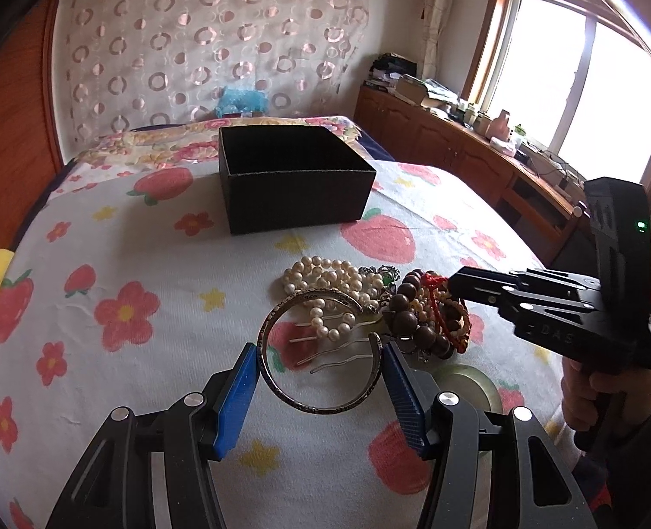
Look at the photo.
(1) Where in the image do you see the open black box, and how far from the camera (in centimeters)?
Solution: (294, 196), 21 cm
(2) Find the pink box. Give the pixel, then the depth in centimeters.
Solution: not visible
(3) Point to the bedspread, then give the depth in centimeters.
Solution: (127, 333), 13 cm
